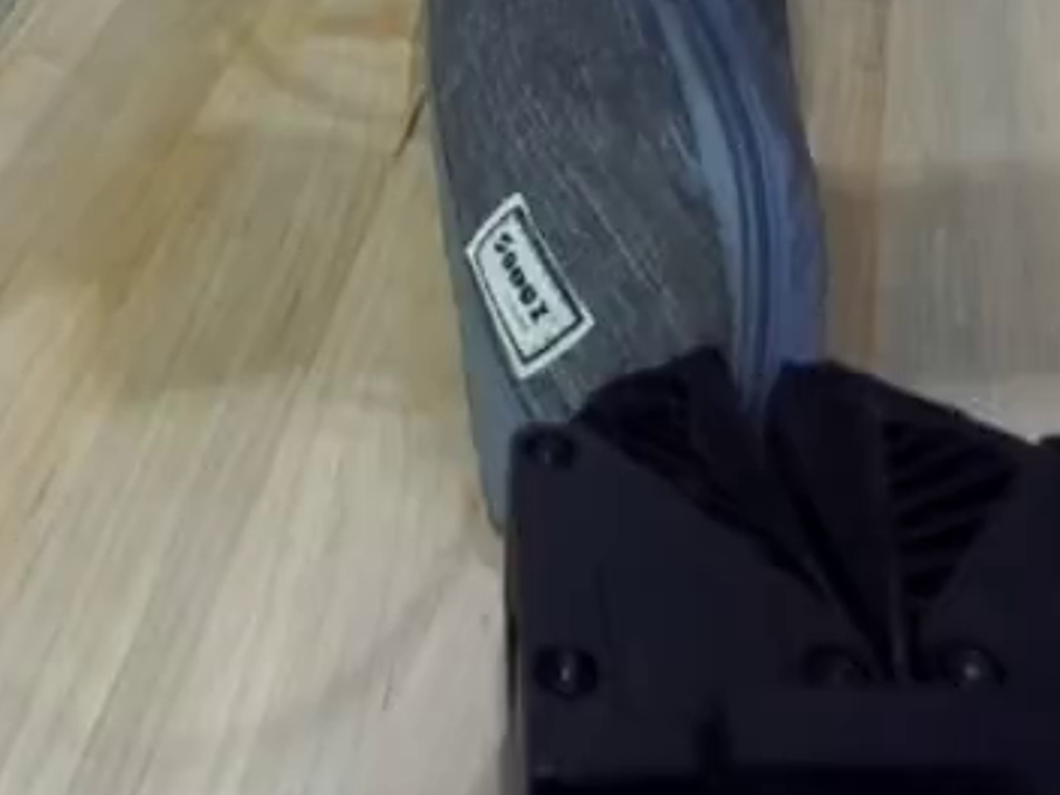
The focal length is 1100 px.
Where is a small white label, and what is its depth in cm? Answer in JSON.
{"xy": [540, 317], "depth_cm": 22.9}
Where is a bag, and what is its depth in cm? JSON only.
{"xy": [627, 182], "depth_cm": 21.3}
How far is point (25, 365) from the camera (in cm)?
28.4
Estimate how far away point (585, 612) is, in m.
0.11
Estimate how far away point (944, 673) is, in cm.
9.8
